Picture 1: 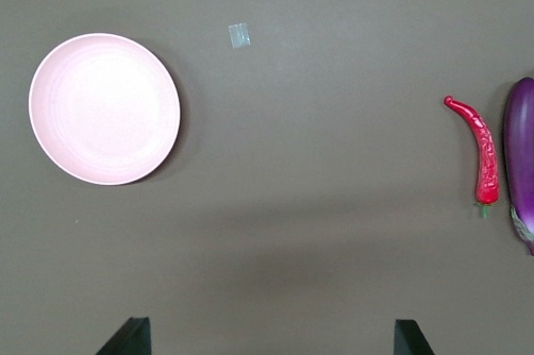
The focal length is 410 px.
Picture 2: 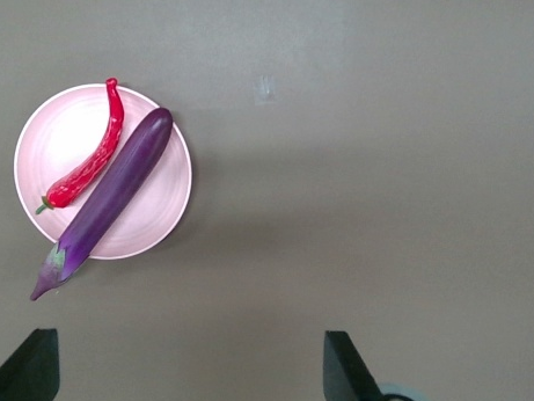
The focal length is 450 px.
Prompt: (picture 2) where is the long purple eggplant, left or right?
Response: left

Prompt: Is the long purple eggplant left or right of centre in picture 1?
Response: right

